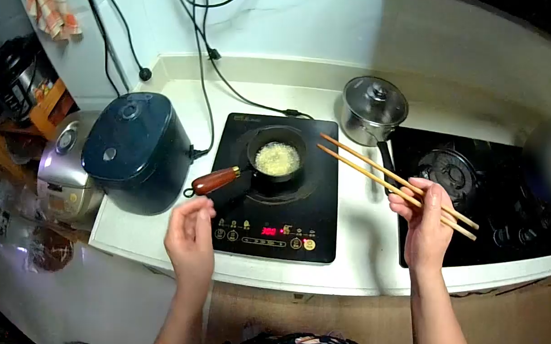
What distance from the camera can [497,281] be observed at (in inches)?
17.67

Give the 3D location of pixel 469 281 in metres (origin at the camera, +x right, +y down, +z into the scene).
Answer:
(0.414, 0.246, 0.460)

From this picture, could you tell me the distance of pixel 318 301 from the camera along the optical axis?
1162 mm

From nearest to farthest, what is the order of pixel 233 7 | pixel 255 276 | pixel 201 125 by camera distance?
pixel 255 276 → pixel 233 7 → pixel 201 125

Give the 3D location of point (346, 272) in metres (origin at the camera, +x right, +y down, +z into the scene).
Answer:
(0.142, 0.207, 0.527)

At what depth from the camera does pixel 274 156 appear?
60.1 centimetres

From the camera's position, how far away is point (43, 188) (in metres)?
0.540

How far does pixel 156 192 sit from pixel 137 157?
8.4 centimetres

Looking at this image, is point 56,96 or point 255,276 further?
point 56,96

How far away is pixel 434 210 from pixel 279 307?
102.7cm

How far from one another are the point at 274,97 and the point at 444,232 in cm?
57.4

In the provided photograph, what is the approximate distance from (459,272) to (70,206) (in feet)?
2.980

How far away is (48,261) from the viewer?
101.5 centimetres

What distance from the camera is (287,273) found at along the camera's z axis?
0.531 metres

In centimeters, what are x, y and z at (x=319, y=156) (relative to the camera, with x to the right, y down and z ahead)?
(9.8, -3.3, 61.0)

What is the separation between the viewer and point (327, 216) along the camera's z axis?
0.541 meters

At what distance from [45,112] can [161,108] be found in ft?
1.500

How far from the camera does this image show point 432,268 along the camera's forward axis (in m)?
0.312

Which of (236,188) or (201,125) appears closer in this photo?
(236,188)

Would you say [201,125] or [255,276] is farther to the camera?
[201,125]

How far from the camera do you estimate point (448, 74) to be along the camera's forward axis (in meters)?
0.655

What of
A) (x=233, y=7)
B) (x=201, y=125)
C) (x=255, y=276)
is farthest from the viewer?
(x=201, y=125)

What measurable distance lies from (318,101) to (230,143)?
0.285 meters
